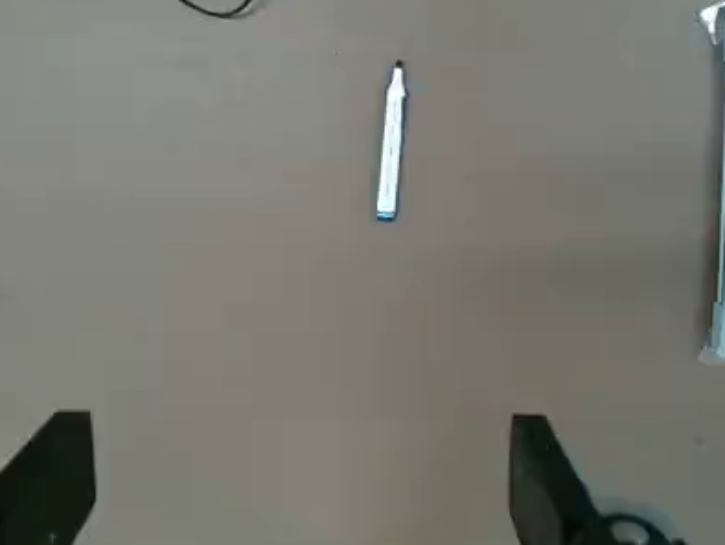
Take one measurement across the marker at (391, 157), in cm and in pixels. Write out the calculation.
Physical span ≈ 13.7 cm
Edges: (386, 222), (399, 62)
Span in pixels = √((399 − 386)² + (222 − 62)²) = 161 px
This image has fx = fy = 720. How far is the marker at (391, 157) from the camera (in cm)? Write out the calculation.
Distance = focal length × physical span ÷ span in pixels = 720 × 13.7 ÷ 161 = 61.3 cm
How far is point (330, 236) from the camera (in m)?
0.63
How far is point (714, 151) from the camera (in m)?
0.59
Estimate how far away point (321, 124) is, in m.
0.62
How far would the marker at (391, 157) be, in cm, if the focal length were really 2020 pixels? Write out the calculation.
Distance = focal length × physical span ÷ span in pixels = 2020 × 13.7 ÷ 161 = 171.9 cm
